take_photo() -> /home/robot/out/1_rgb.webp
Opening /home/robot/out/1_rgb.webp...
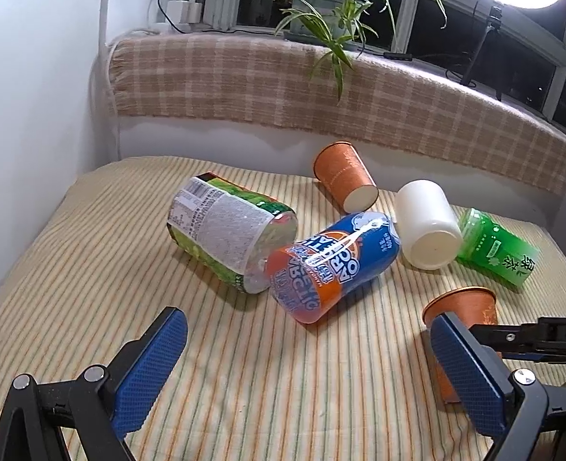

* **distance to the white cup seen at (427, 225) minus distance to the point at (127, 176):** -0.113 m
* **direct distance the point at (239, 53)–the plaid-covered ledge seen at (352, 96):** 0.183 m
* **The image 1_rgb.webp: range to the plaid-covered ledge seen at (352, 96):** 0.407 m
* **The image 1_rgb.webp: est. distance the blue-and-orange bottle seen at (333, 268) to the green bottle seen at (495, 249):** 0.229 m
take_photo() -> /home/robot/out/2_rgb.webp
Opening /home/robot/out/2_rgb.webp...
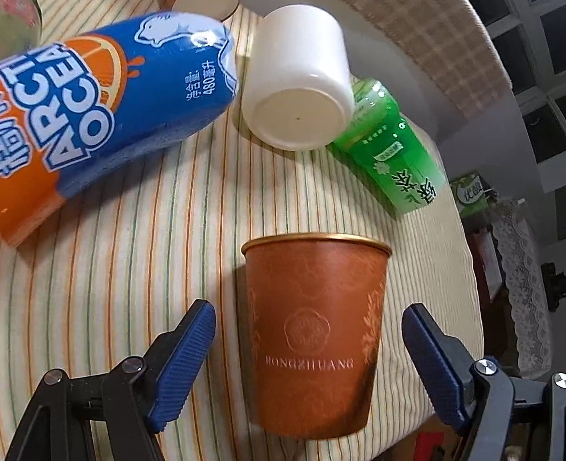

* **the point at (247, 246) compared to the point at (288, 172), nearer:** the point at (247, 246)
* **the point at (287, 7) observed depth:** 0.173 m
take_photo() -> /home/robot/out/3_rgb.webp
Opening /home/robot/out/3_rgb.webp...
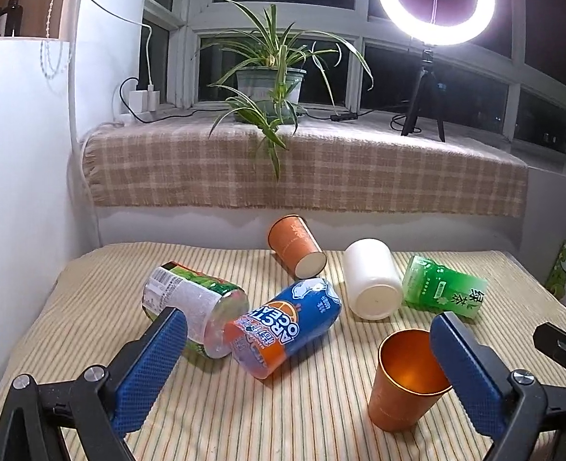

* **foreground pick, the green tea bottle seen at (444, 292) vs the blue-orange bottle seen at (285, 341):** the blue-orange bottle
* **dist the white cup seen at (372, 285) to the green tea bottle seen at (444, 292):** 0.110 m
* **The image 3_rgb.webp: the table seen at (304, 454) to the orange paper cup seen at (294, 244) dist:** 0.282 m
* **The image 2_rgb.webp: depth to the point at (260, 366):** 0.112 m
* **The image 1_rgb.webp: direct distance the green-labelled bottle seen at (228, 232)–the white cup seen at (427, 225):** 0.200 m
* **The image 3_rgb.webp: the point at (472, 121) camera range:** 1.185 m
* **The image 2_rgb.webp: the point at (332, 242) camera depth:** 0.108 m
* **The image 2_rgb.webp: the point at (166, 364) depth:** 0.075 m
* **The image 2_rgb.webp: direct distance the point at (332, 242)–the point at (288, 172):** 0.105 m
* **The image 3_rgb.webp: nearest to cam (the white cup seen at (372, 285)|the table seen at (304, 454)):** the table
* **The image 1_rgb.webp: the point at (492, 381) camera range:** 0.060 m
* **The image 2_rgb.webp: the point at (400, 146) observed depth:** 0.220 m
